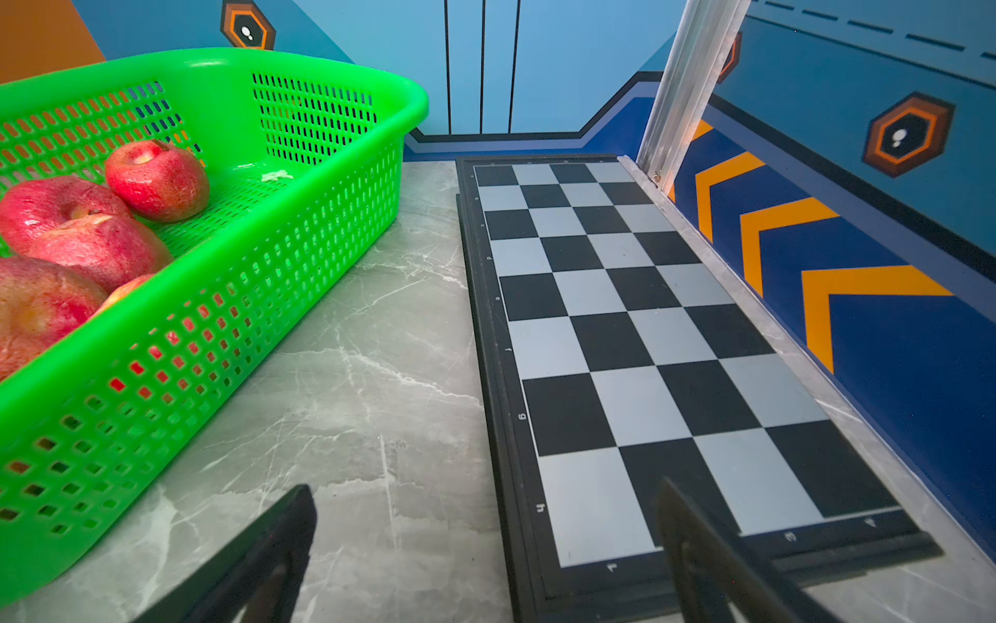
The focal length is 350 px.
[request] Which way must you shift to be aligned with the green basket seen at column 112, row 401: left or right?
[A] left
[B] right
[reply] [A] left
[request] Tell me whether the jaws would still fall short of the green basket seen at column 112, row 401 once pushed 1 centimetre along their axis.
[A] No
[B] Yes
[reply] [B] Yes
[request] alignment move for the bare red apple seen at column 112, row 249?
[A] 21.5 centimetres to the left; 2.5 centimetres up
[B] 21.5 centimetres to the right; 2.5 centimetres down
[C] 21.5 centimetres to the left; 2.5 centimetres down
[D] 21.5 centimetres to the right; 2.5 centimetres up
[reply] [A] 21.5 centimetres to the left; 2.5 centimetres up
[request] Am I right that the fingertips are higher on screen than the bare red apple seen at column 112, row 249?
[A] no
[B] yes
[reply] [A] no
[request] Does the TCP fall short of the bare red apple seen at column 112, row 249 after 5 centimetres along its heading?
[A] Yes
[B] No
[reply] [A] Yes
